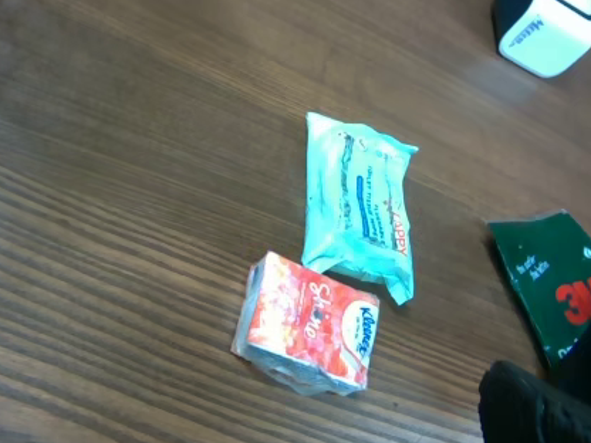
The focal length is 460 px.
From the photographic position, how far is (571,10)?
1.646ft

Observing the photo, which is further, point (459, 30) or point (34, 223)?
point (459, 30)

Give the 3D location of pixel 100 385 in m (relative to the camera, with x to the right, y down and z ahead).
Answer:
(-0.092, 0.077, 0.207)

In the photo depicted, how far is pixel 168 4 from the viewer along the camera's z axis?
0.331m

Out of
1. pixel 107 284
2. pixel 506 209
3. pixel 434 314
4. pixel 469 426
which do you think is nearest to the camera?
pixel 107 284

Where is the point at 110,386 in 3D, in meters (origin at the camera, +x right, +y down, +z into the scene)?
(-0.088, 0.079, 0.209)

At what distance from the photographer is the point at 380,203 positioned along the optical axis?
30.4cm

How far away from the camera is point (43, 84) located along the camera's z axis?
25.6cm

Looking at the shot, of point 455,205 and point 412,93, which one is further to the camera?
point 412,93

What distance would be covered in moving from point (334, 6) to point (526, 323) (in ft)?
1.024

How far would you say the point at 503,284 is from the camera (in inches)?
14.71

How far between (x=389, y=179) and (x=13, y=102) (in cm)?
23.8

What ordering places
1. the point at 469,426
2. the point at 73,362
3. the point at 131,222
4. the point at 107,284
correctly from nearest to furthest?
the point at 73,362, the point at 107,284, the point at 131,222, the point at 469,426

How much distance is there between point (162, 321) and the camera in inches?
9.19

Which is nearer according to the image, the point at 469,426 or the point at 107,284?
the point at 107,284

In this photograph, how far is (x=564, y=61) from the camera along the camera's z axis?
0.529 m

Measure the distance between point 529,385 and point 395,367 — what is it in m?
0.218

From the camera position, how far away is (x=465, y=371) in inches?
12.52

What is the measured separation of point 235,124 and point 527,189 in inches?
11.32

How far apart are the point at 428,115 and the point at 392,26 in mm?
105

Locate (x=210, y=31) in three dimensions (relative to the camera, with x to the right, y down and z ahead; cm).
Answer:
(-6.4, -14.2, 34.0)

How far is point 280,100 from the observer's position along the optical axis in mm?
344

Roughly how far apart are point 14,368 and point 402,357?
0.221 metres
